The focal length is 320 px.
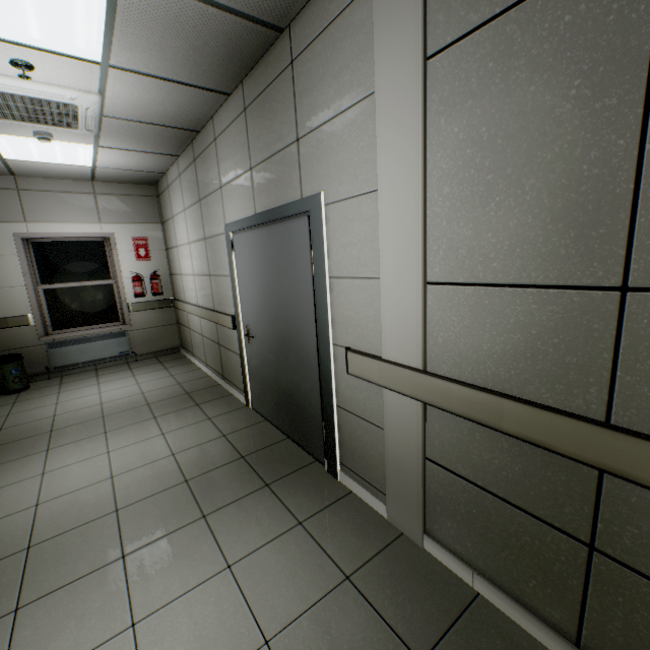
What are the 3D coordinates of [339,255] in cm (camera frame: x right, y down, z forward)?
(10, -46, 217)

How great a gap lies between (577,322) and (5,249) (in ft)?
23.7

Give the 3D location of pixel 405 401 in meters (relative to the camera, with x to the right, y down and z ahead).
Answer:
(0.47, 0.44, 1.88)

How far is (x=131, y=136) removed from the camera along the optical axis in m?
3.82

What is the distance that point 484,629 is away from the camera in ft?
5.04

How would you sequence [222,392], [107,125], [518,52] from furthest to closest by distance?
[222,392], [107,125], [518,52]

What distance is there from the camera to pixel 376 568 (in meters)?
1.87

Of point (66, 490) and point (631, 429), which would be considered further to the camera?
point (66, 490)

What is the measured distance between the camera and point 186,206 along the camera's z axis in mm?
4816

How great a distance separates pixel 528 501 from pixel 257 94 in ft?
10.7

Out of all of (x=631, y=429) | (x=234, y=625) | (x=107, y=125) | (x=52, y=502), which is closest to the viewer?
(x=631, y=429)

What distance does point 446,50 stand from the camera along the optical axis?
138 centimetres

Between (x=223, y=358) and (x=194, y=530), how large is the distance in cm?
261

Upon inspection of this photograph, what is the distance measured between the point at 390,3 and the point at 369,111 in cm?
43

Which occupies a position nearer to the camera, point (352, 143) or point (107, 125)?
point (352, 143)

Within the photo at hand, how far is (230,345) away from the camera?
4.29 meters

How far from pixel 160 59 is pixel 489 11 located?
235 centimetres

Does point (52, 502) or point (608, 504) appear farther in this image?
point (52, 502)

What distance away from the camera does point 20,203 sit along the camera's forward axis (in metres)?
5.15

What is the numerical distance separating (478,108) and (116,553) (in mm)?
3143

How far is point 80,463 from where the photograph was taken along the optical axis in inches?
121

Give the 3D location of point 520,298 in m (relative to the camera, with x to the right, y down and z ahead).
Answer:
(0.79, -0.11, 1.31)

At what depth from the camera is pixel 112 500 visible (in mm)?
2559
